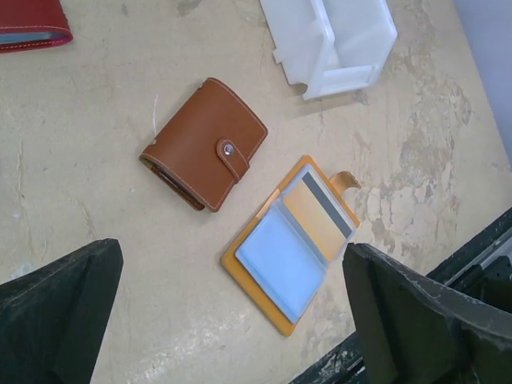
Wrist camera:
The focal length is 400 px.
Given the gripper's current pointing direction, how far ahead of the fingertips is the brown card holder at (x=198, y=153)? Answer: 16.3 centimetres
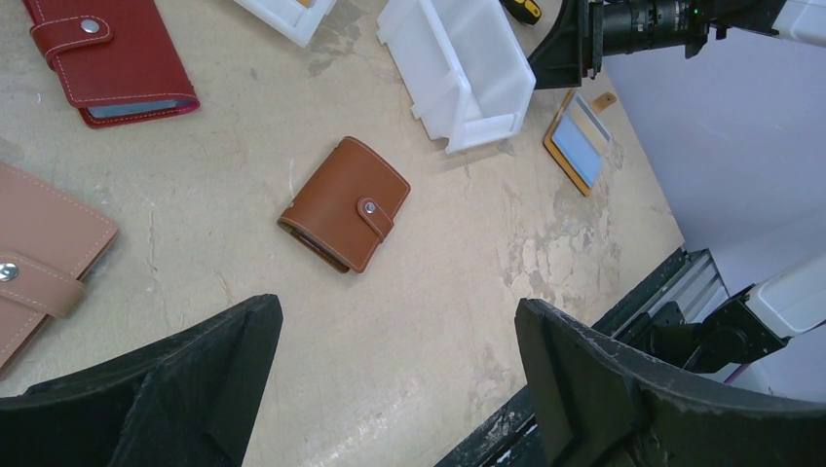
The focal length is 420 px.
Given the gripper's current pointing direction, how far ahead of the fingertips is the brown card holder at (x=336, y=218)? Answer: 15.8 centimetres
